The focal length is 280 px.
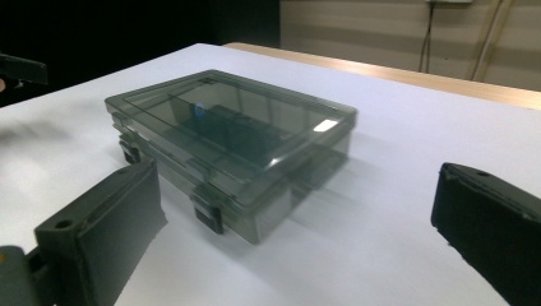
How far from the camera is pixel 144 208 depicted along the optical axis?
0.268 feet

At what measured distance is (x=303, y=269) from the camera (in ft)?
0.56

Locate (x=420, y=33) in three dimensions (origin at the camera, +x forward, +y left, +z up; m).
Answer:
(1.296, -0.708, 0.560)

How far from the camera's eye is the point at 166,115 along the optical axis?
313mm

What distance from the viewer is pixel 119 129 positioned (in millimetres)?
261

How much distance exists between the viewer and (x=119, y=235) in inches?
2.72

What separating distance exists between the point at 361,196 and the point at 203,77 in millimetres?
228

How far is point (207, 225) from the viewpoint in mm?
196

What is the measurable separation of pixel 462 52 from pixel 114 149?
148.7 centimetres

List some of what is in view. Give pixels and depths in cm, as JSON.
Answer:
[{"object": "box", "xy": [236, 134], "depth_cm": 25.2}]

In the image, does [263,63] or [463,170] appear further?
[263,63]

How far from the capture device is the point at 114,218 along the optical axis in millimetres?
67

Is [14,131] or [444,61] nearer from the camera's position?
[14,131]

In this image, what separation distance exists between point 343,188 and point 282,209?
0.06 metres

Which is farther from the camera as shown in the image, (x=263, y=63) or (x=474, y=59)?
(x=474, y=59)

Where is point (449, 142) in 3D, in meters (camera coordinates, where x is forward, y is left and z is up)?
(0.259, -0.169, 0.010)

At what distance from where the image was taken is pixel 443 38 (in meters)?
1.26

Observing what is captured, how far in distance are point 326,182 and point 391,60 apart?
1.43 meters
